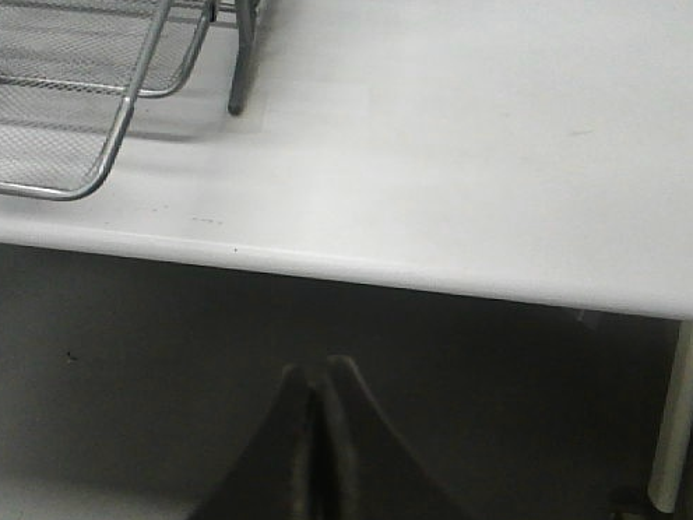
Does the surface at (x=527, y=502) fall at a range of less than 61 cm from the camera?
no
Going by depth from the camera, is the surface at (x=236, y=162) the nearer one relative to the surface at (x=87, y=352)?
yes
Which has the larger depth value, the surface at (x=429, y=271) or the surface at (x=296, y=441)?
surface at (x=429, y=271)
